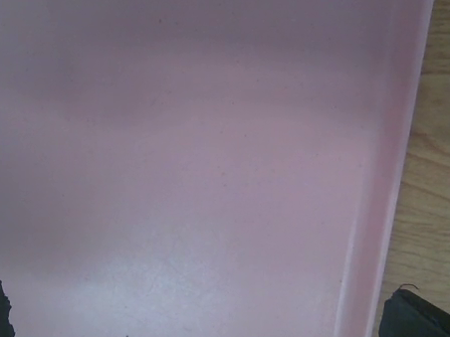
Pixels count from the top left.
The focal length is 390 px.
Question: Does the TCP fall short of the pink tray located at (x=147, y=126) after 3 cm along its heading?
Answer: Yes

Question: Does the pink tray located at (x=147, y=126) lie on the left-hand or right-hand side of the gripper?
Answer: Left

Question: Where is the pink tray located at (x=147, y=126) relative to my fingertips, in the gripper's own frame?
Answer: Left by 1.9 cm, up by 2.4 cm and forward by 6.3 cm

